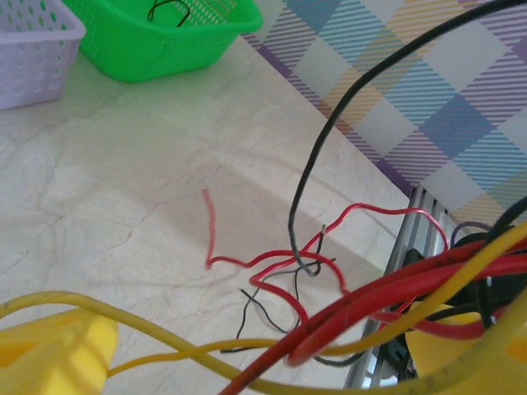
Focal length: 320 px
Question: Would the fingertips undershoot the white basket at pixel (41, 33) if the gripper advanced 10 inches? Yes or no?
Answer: No

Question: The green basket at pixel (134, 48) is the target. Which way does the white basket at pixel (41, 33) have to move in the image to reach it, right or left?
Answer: Right

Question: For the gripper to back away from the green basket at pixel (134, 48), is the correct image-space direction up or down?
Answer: Down

